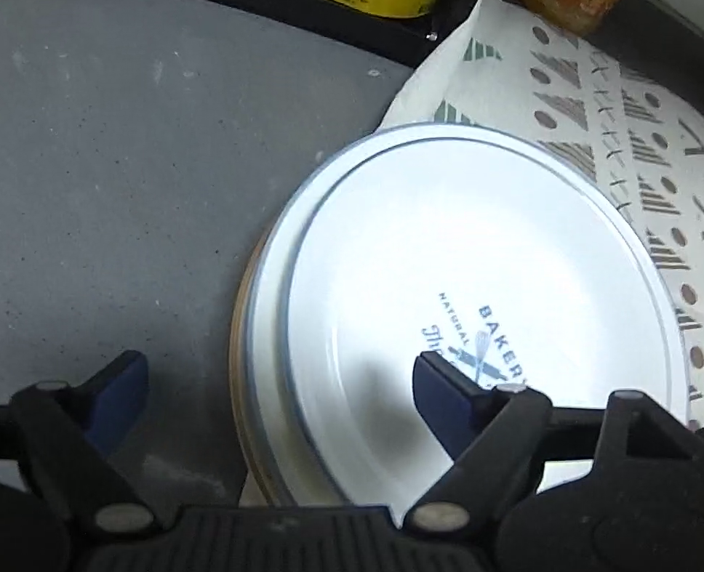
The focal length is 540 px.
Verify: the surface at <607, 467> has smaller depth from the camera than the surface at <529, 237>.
Yes
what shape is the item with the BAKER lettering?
round
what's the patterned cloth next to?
the stack of plates
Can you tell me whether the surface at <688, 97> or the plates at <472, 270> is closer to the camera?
The plates at <472, 270>
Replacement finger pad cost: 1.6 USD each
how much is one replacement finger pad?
A replacement finger pad costs 1.6 USD.
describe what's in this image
A gripper is positioned over a stack of white, blue-rimmed plates on a grey surface, with a patterned cloth beside them.
